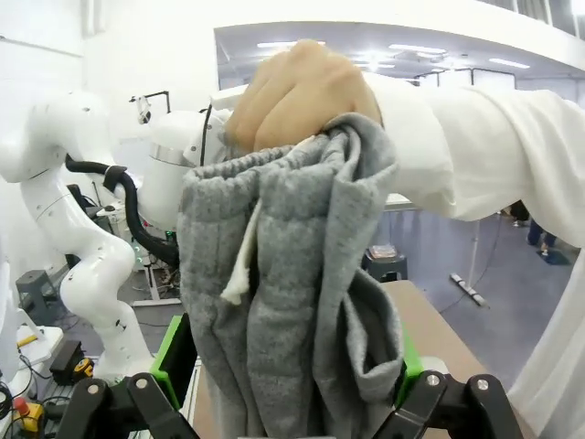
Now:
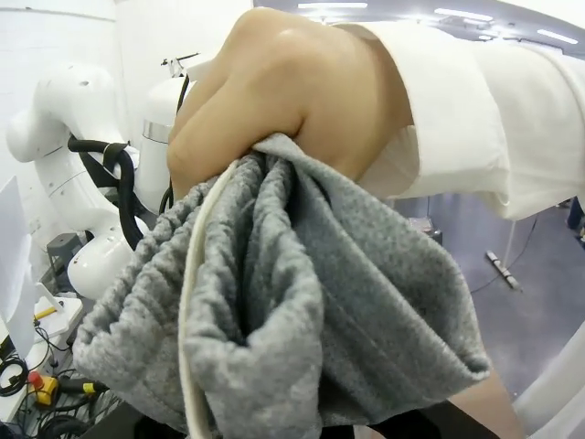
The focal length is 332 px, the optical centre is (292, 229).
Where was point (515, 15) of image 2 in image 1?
[468, 46]
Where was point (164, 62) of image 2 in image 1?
[133, 99]
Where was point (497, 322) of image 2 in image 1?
[468, 337]
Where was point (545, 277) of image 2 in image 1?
[510, 291]
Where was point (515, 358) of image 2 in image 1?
[490, 367]
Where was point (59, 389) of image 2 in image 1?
[46, 415]
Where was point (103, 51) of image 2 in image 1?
[70, 87]
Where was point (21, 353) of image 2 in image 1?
[6, 380]
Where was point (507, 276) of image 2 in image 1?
[473, 295]
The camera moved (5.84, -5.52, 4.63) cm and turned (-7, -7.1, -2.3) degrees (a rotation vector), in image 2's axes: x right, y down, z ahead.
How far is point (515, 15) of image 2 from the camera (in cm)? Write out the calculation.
Same point in image 1: (468, 46)
Lens distortion: too large to triangulate
Estimated depth ≈ 328.1 cm
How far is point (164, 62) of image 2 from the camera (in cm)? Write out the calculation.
Same point in image 1: (133, 99)
Lens distortion: too large to triangulate
Estimated depth ≈ 220.9 cm
